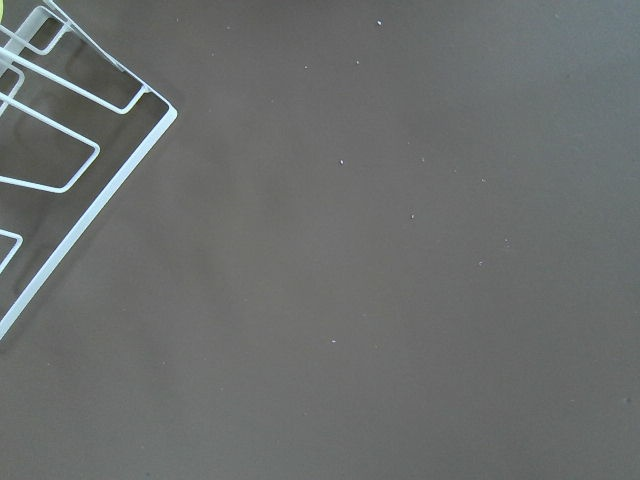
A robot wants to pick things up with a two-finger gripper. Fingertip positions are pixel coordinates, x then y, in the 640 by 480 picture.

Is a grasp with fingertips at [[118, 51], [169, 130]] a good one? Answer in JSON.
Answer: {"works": false, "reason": "slips"}

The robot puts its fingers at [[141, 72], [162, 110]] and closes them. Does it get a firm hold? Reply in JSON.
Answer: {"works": false, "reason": "slips"}

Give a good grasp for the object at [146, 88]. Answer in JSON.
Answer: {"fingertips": [[39, 99], [69, 63]]}

